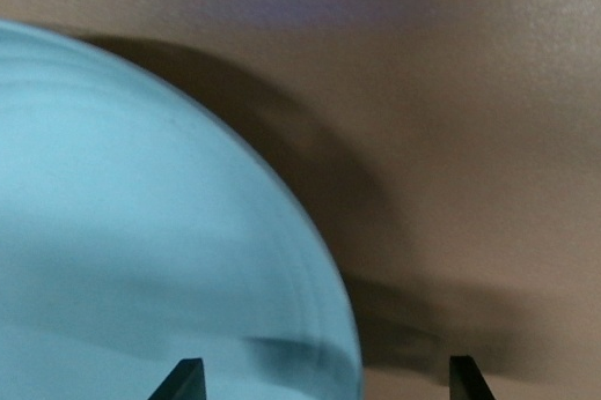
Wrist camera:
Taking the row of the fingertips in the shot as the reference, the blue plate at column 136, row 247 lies above it.
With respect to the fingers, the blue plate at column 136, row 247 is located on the left.
